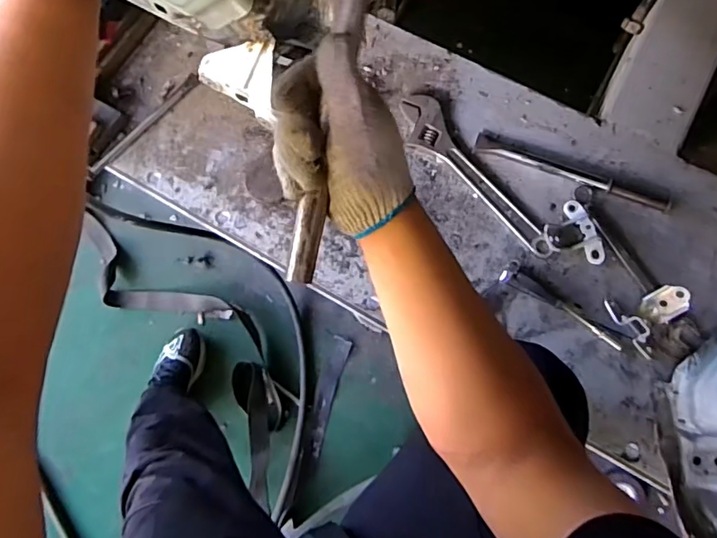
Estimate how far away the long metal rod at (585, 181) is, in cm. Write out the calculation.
Edges: (479, 145), (671, 207)
Real size parallel to the image plane ≈ 33.9 cm
Apparent size = √((671 − 479)² + (207 − 145)²) = 202 px
Focal length ≈ 530 px
Depth = focal length × real size / apparent size = 530 × 33.9 / 202 = 88.9 cm
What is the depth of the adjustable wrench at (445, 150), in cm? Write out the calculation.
Edges: (410, 95), (544, 259)
Real size parallel to the image plane ≈ 35.8 cm
Apparent size = √((544 − 410)² + (259 − 95)²) = 212 px
Depth = focal length × real size / apparent size = 530 × 35.8 / 212 = 89.5 cm
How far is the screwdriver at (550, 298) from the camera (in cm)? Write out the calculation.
Edges: (501, 271), (623, 342)
Real size parallel to the image plane ≈ 22.1 cm
Apparent size = √((623 − 501)² + (342 − 271)²) = 141 px
Depth = focal length × real size / apparent size = 530 × 22.1 / 141 = 83.1 cm
